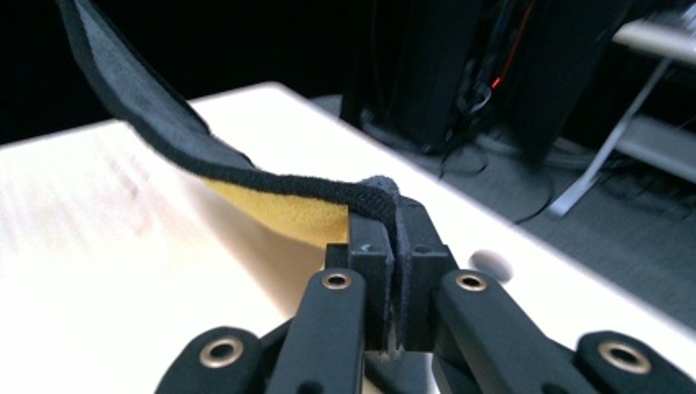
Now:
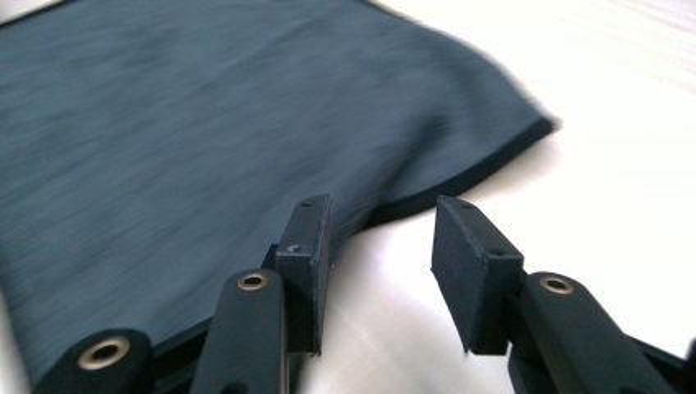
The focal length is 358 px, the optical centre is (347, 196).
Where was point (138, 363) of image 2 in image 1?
on the gripper
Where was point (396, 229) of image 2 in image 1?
out of view
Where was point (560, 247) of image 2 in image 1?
out of view
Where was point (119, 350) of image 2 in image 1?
on the gripper
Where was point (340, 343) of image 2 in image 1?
out of view
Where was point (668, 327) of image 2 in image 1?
out of view
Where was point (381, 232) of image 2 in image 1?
out of view
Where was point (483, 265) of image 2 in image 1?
on the gripper
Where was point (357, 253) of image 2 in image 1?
out of view
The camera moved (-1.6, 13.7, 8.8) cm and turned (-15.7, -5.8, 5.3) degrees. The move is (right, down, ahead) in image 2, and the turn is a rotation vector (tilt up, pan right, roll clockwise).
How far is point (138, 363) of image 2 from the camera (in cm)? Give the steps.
In image 1: it moves with the camera, so can't triangulate
Depth by eye ≈ 5.3 cm
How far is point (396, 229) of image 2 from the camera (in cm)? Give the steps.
In image 1: out of view, so can't triangulate
Depth by eye ≈ 17.5 cm
